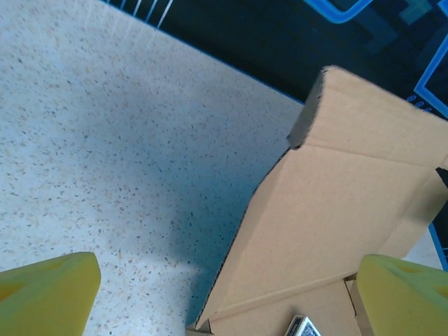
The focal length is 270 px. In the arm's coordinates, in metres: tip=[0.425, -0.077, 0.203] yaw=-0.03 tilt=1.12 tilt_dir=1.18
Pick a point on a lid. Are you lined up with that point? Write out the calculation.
Lid: at (351, 202)
Spot straight below the gripper: (97, 299)
Gap right in the picture ~ 0.179 m
Gap up in the picture ~ 0.085 m
Picture right, in the arm's axes = (cos(yaw), sin(yaw)) = (cos(-0.03), sin(-0.03)) = (1.000, -0.030)
Picture up, in the arm's axes = (-sin(yaw), cos(yaw)) = (0.030, 1.000)
Move = gap right * picture right + gap up * picture up = 0.179 * (1.000, -0.030) + 0.085 * (0.030, 1.000) = (0.182, 0.080) m
Target = tip + move = (0.425, -0.077) + (0.182, 0.080) = (0.607, 0.003) m
Distance to move = sqrt(0.182**2 + 0.080**2) = 0.199 m
Lined up (within 0.02 m)? 0.199 >= 0.02, so no
